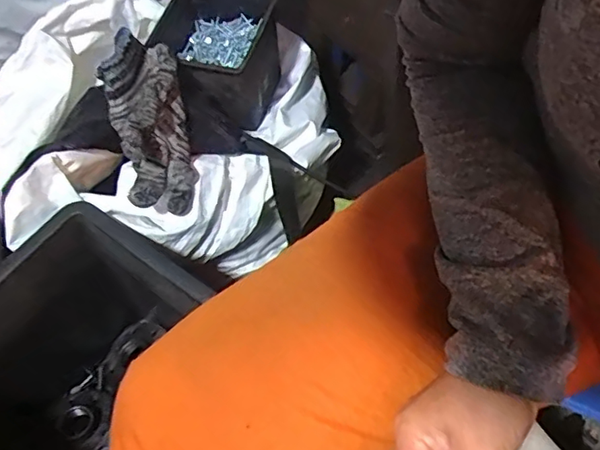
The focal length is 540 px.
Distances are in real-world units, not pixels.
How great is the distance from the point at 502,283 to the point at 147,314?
1.778 ft

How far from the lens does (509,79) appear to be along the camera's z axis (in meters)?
0.342

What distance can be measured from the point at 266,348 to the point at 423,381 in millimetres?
106

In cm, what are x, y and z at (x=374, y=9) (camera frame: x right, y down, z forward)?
(10.2, -29.3, 72.9)

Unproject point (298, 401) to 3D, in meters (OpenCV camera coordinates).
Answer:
(-0.001, 0.107, 0.323)

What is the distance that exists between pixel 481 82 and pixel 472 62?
0.049 feet

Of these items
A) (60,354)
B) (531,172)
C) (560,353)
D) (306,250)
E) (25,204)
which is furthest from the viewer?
(60,354)

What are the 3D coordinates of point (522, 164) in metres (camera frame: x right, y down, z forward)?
(0.140, -0.038, 0.338)

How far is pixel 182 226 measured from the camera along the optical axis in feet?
1.895

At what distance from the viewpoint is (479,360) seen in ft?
0.990

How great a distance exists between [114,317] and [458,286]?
0.512 m

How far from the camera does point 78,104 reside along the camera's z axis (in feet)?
2.110

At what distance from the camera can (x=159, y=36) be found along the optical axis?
0.643 metres

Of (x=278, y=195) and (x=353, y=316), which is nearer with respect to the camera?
(x=353, y=316)

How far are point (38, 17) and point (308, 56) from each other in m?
0.348

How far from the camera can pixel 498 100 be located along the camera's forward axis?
344 millimetres

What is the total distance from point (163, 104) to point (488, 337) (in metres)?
0.410

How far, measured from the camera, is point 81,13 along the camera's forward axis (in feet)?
2.128

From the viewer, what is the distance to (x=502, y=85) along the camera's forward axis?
34.2 cm

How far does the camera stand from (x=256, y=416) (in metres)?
0.315

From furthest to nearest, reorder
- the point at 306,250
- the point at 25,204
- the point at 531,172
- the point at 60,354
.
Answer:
the point at 60,354
the point at 25,204
the point at 306,250
the point at 531,172

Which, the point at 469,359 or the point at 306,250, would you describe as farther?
the point at 306,250

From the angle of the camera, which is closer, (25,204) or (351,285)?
(351,285)
